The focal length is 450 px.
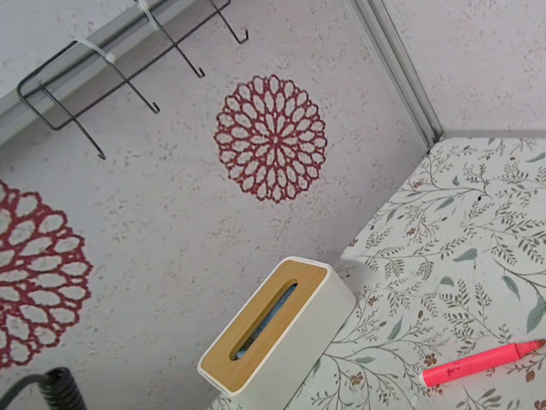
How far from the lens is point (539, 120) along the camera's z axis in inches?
22.91

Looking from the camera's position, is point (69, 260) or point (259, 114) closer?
point (69, 260)

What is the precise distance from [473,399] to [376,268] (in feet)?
0.830

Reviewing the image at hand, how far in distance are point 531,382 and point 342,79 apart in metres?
0.536

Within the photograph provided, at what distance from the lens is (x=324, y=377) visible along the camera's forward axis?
0.505m

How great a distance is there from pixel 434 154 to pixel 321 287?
0.317m

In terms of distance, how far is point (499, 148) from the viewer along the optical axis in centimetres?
59.3

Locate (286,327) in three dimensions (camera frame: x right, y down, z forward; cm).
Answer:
(1.8, 13.2, 52.1)

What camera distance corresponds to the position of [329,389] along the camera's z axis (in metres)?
0.487

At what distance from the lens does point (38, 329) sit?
24.46 inches

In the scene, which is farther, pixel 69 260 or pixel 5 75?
pixel 69 260

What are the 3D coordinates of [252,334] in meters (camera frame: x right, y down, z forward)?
(-0.021, 0.150, 0.569)

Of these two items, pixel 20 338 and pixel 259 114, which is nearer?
pixel 20 338

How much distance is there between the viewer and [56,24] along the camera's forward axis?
0.599 metres

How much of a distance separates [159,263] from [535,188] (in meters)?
0.500

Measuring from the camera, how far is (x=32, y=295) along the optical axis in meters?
0.617

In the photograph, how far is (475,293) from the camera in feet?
1.428

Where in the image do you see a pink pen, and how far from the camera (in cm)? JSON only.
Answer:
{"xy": [483, 361], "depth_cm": 35.7}
